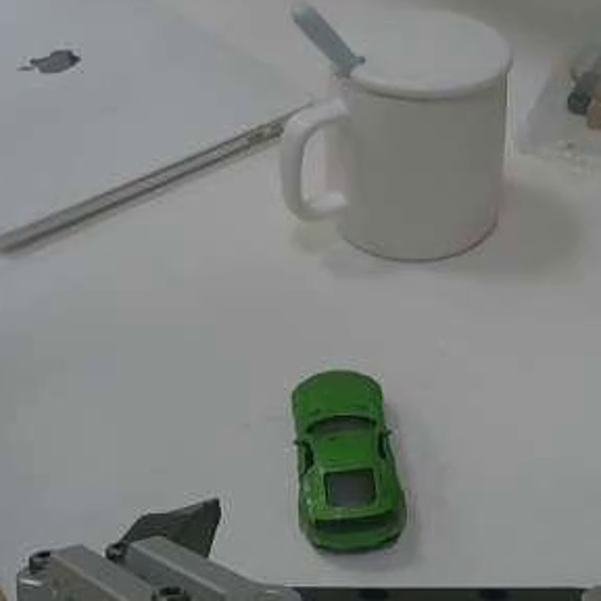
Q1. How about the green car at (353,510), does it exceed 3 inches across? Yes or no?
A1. no

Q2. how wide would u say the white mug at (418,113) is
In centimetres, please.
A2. 10.3 centimetres

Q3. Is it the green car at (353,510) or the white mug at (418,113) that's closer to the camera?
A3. the green car

